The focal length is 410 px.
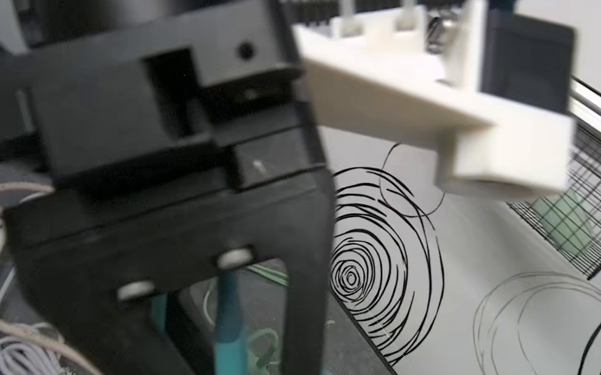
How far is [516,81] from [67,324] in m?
0.119

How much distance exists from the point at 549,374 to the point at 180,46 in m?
0.584

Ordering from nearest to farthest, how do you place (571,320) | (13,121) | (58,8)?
(13,121) → (58,8) → (571,320)

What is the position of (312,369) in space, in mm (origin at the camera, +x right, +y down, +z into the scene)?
(3, 39, 92)

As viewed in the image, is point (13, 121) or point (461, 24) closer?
point (13, 121)

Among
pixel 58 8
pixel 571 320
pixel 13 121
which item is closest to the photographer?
pixel 13 121

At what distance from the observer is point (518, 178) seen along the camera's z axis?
0.107 meters

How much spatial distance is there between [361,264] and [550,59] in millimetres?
599

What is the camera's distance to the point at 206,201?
0.287 ft

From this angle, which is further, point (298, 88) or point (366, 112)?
point (366, 112)

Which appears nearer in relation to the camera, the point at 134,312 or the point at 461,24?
the point at 134,312

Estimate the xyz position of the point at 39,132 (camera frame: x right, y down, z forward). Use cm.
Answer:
(-4.5, -0.9, 7.7)

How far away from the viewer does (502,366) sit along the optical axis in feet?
1.708

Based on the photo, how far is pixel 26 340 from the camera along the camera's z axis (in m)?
0.344

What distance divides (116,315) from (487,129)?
98 millimetres

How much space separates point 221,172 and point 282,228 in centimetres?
1.7

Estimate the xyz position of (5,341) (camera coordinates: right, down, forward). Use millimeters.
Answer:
(-235, 117, 349)

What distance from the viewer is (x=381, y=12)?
119 mm

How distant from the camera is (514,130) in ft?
0.349

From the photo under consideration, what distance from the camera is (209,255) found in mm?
88

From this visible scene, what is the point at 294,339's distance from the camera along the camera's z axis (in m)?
0.091

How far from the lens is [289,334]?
9.0 centimetres

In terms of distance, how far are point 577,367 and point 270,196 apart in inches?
21.75
